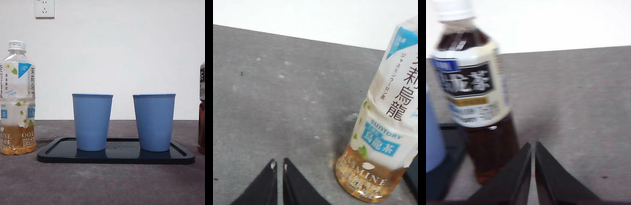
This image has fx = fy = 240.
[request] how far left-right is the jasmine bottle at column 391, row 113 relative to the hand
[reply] right 9 cm
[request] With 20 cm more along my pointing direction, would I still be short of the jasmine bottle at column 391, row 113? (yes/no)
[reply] no
